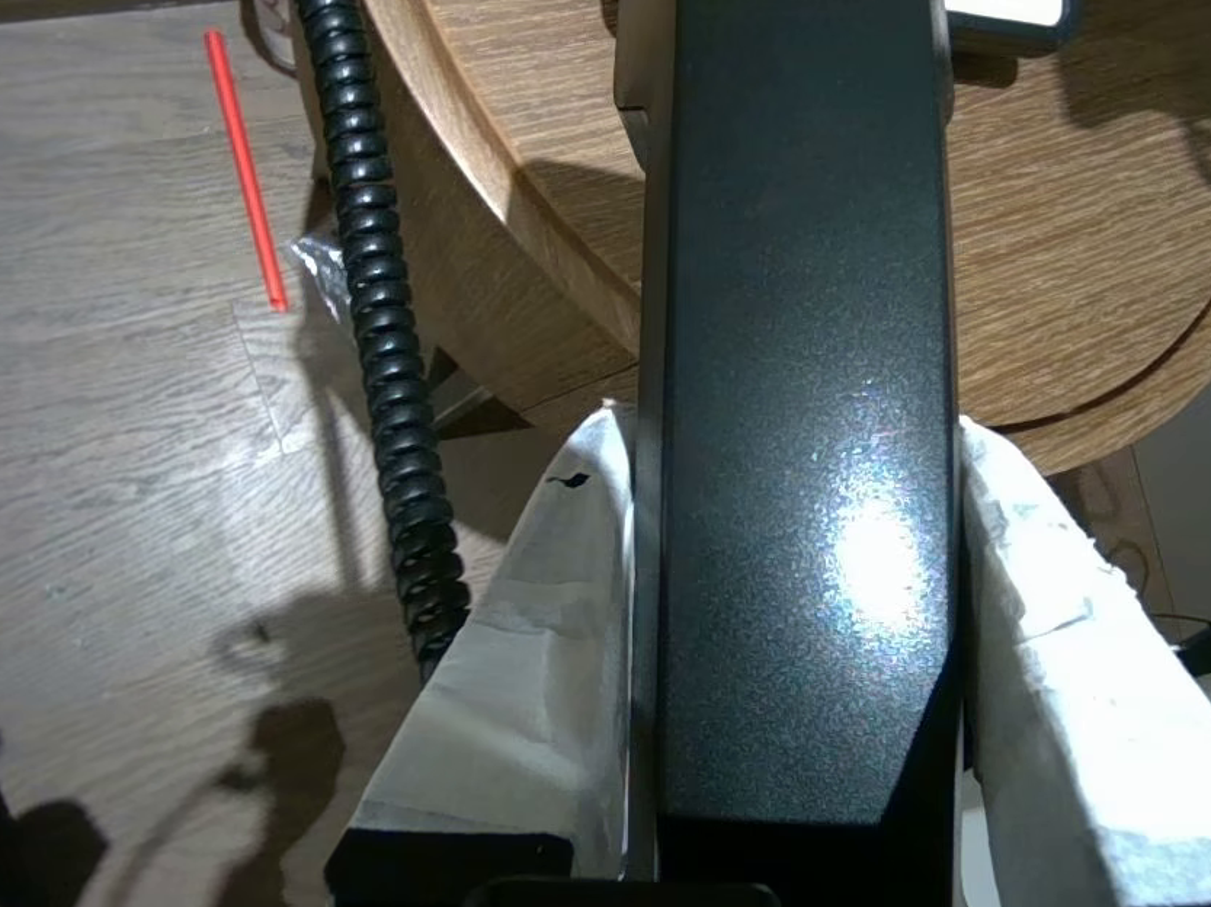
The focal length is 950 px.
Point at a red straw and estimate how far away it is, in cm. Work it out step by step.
Location: (246, 170)
Endpoints: (211, 29), (280, 311)
Span in pixels = √((280 - 211)² + (311 - 29)²) = 290 px
Physical span ≈ 24.2 cm
Distance from the camera = focal length × physical span / span in pixels = 950 × 24.2 / 290 = 79.3 cm
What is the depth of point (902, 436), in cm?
10.0
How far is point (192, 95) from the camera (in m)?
0.78
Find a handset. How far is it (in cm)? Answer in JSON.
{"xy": [800, 390], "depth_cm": 10.1}
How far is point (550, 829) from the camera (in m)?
0.07
